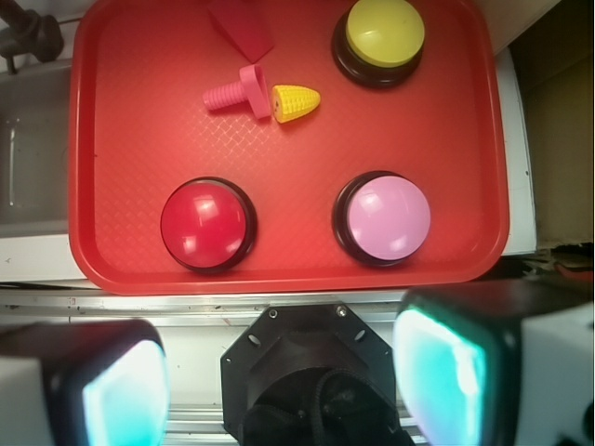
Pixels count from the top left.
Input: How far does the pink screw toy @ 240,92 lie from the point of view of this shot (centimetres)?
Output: around 27.0 centimetres
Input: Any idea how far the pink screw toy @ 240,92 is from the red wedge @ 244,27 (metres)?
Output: around 0.080 metres
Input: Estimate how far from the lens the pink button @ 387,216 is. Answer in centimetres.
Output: around 25.6 centimetres
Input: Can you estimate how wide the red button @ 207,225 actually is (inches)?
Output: around 3.2 inches
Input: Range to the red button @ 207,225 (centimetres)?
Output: around 25.2 centimetres
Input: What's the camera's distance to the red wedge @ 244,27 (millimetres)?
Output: around 292 millimetres
